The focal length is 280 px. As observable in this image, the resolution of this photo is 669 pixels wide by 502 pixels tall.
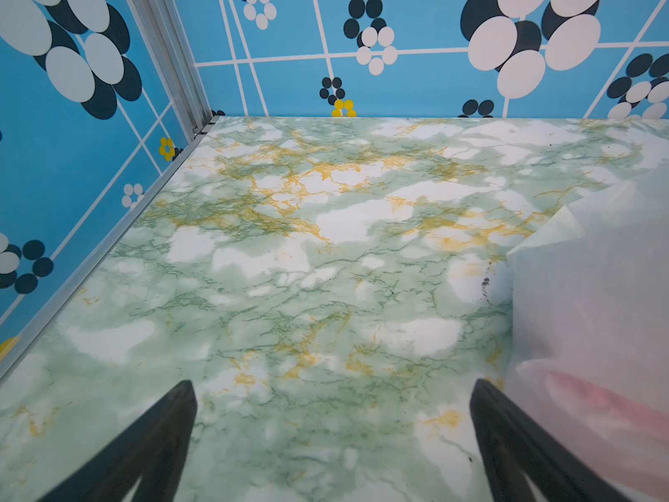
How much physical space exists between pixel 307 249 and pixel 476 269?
0.14 metres

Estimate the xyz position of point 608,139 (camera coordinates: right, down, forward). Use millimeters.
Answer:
(315, -120, 319)

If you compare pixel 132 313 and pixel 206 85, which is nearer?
pixel 132 313

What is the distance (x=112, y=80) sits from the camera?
311mm

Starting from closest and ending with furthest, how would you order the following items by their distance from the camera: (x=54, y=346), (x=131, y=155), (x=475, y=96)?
(x=54, y=346), (x=131, y=155), (x=475, y=96)

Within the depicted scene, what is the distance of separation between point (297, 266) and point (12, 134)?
269 mm

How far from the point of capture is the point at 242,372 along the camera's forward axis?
18.1cm

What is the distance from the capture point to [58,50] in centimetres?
25.6

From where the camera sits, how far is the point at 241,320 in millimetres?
203

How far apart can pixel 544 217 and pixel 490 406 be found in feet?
0.75

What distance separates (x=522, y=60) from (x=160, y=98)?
0.49 m

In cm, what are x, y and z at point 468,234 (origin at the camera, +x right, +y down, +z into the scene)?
(11.5, -1.4, 24.3)

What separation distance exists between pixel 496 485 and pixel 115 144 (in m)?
0.43

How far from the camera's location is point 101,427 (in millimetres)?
166

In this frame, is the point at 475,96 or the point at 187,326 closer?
the point at 187,326

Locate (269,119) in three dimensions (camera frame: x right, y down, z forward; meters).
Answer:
(-0.094, -0.179, 0.393)

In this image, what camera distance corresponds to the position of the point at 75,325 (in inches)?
8.15

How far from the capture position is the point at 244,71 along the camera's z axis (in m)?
0.40

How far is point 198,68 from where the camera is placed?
40.0 cm

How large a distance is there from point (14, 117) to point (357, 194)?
310 millimetres

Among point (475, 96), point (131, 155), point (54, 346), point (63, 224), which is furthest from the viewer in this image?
point (475, 96)

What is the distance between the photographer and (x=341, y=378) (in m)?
0.18

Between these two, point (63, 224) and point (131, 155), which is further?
point (131, 155)
